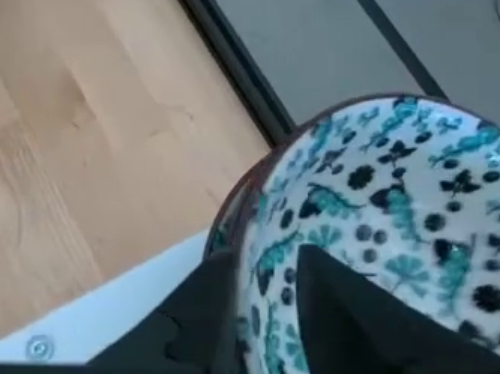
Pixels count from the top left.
If the gripper were to line up with the top bowl at (x=437, y=223), would it shift left or right?
right
How far in front of the tool tip does the top bowl at (x=437, y=223) sit along the approach axis, ignoring sideways offset? In centimetres, please. Leave out the unit.
5.9
